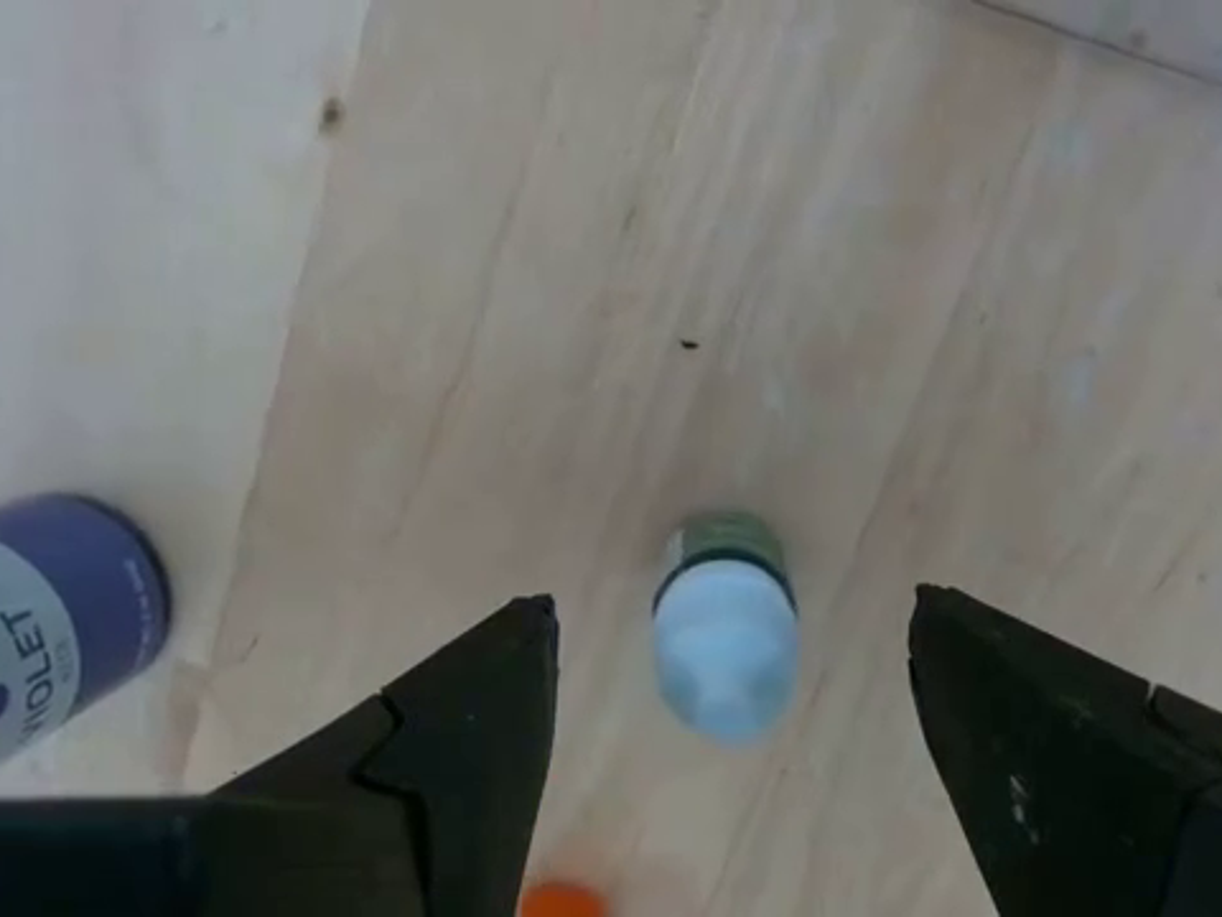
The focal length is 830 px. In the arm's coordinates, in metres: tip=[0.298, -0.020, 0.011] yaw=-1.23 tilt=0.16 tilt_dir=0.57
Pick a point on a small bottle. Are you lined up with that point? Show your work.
Small bottle: at (724, 625)
Where the gripper would land: (727, 610)
Offset right in the picture ≈ -0.001 m
Offset up in the picture ≈ 0.005 m
Picture right, in the arm's axes = (cos(yaw), sin(yaw)) = (cos(-1.23), sin(-1.23)) = (0.334, -0.942)
Picture up, in the arm's axes = (-sin(yaw), cos(yaw)) = (0.942, 0.334)
Move = offset right × picture right + offset up × picture up = -0.001 × (0.334, -0.942) + 0.005 × (0.942, 0.334) = (0.004, 0.003) m
Goal = tip + move = (0.298, -0.020) + (0.004, 0.003) = (0.302, -0.017) m
Distance to move = √(0.004² + 0.003²) = 0.005 m
Lined up (within 0.02 m)? 0.005 < 0.02, so yes
